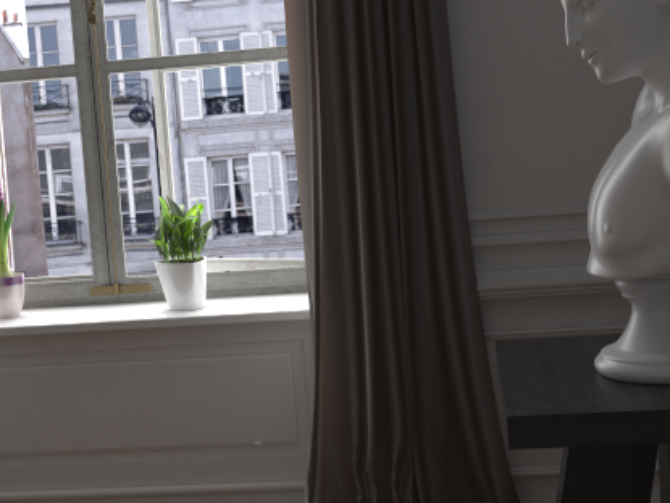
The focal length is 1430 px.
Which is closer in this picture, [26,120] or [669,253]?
[669,253]

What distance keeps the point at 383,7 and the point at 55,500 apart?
6.23ft

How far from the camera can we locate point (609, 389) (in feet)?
8.98

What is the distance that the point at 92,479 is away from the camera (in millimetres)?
4527

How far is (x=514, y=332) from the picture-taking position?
399cm

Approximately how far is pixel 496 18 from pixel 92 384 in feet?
5.59

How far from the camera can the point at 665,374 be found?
8.97ft

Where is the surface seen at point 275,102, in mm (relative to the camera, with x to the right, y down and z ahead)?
(-318, -794, 7542)

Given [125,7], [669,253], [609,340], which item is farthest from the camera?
[125,7]

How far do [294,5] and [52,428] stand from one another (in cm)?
161

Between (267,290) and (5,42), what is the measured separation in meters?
3.39

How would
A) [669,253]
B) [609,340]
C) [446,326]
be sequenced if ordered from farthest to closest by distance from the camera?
[446,326], [609,340], [669,253]

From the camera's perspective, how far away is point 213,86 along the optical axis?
7562 millimetres

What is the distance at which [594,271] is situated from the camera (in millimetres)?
2805

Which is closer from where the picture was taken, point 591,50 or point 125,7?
point 591,50

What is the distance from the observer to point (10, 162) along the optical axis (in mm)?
7568

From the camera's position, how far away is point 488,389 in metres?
3.95

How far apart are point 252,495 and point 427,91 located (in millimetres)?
1449

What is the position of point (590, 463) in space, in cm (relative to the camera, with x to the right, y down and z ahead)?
(50, 42, 291)

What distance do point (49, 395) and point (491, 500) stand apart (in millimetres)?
1463

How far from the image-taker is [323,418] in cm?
397

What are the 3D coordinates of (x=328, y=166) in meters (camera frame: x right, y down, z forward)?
(-0.02, -0.23, 3.90)
